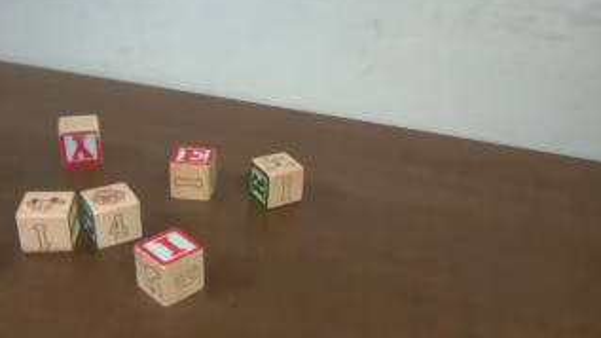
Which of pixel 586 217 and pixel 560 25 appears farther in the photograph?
pixel 560 25

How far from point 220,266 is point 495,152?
12.42 inches

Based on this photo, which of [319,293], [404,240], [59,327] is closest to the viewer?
[59,327]

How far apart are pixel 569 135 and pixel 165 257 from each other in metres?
0.422

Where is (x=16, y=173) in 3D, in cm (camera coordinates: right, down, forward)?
(-22.3, 0.4, 49.9)

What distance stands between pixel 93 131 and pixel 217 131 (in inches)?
4.75

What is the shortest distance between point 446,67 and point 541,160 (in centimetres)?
13.0

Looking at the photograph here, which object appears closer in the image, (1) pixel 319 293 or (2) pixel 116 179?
(1) pixel 319 293

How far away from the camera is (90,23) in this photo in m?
0.673

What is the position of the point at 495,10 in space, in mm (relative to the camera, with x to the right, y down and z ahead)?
(182, -147, 561)

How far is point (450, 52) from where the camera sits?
23.16 inches

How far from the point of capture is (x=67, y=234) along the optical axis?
0.405 m

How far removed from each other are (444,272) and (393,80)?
0.254m

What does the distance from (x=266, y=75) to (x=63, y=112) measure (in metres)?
0.201

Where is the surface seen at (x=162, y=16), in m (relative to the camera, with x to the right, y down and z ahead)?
(-0.142, -0.158, 0.649)

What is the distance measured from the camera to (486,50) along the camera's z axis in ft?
1.898

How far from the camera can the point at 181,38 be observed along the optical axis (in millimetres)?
654

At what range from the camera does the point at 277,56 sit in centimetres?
63.5

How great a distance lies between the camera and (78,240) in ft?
1.392

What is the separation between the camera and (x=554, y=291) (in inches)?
15.95

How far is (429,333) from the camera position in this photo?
36.3cm

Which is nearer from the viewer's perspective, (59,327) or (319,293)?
(59,327)

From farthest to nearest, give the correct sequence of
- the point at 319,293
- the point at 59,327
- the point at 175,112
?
the point at 175,112 → the point at 319,293 → the point at 59,327
